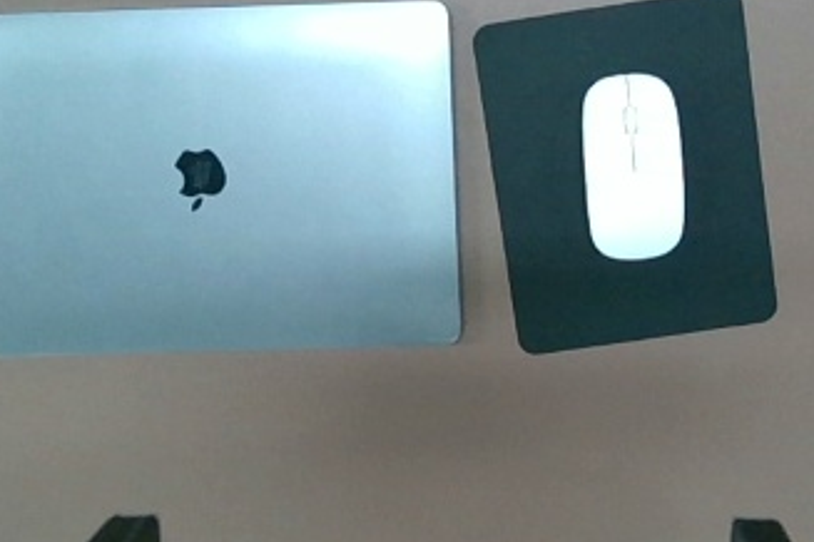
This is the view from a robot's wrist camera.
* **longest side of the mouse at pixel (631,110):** 0.114 m
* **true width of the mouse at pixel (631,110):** 0.058 m
